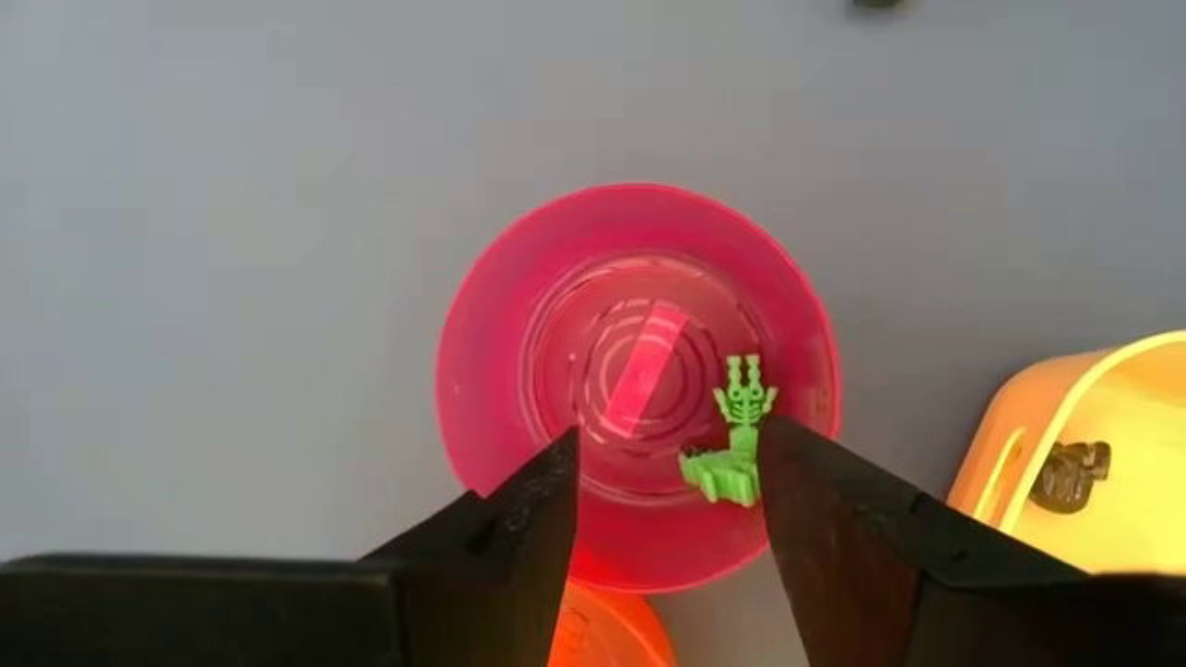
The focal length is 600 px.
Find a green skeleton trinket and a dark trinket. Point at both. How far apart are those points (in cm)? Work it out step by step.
Green skeleton trinket: pixel (736, 436), depth ≈ 19.6 cm
Dark trinket: pixel (1072, 471), depth ≈ 17.9 cm
Difference in the image plane ≈ 9.8 cm
Depth difference = 19.6 − 17.9 = 1.7 cm
Distance = √(difference in the image plane² + depth difference²) = √(9.8² + 1.7²) = 9.9 cm
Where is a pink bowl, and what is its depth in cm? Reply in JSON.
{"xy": [638, 378], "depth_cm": 21.4}
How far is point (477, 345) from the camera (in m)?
0.195
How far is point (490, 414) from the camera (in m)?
0.203
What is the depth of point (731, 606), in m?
0.212
